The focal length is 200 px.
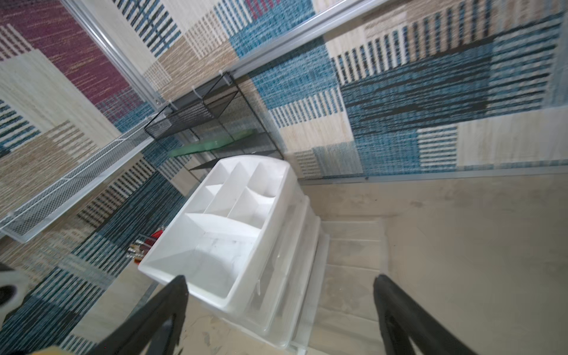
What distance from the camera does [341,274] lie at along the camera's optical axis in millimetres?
420

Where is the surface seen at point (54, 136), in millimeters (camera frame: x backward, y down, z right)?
(-546, -101, -623)

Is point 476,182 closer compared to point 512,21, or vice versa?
point 512,21

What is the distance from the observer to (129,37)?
59.1 centimetres

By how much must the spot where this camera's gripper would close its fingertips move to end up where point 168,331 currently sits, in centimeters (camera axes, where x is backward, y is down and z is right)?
(1.3, 0.9, -4.7)

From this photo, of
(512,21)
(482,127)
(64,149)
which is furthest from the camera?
(64,149)

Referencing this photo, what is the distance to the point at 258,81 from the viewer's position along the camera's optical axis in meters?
0.53

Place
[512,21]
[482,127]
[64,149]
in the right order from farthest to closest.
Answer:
1. [64,149]
2. [482,127]
3. [512,21]

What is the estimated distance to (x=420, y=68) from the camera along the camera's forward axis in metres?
0.38

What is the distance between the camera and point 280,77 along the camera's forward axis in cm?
50.3

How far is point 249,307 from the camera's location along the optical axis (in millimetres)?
258

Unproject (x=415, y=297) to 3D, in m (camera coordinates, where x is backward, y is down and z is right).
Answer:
(-0.338, 0.192, 0.229)

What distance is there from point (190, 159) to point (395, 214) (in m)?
0.78

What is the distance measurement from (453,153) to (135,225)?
37.52 inches

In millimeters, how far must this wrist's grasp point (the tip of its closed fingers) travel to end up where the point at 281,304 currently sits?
257

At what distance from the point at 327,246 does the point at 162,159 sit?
0.67 m

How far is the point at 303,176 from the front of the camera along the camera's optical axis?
28.06 inches

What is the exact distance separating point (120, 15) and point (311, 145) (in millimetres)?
631

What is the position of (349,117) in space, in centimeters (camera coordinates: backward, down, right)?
(-50.6, -13.7, 17.4)

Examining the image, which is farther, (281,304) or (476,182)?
(476,182)

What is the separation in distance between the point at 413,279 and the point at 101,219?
0.84 m

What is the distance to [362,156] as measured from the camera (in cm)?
56.3

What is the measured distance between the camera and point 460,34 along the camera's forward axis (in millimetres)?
330

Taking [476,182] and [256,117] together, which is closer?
[476,182]

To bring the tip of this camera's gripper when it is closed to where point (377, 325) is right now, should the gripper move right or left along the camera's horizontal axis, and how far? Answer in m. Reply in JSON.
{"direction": "right", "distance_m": 0.163}

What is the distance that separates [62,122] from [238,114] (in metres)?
0.49

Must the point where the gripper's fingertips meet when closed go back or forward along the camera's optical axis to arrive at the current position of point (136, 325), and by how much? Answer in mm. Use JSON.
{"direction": "back", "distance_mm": 29}
